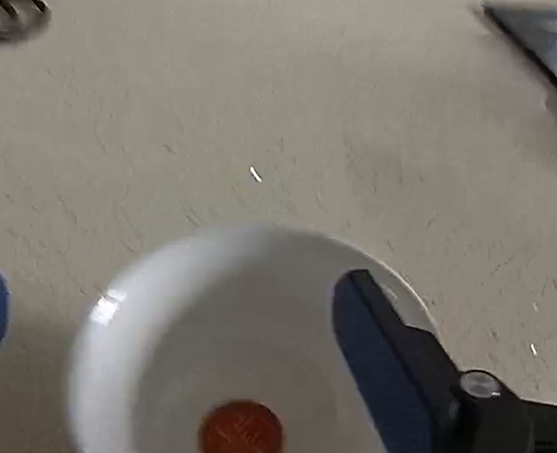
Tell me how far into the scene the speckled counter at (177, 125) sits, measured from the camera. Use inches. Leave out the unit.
12.2
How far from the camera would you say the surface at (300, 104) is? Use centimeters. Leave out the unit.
34.3
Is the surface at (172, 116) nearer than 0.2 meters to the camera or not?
No.
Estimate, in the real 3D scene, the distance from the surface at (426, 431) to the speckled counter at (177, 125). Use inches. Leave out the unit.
10.3
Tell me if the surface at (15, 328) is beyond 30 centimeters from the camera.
No.
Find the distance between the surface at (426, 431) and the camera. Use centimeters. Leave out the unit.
8.0
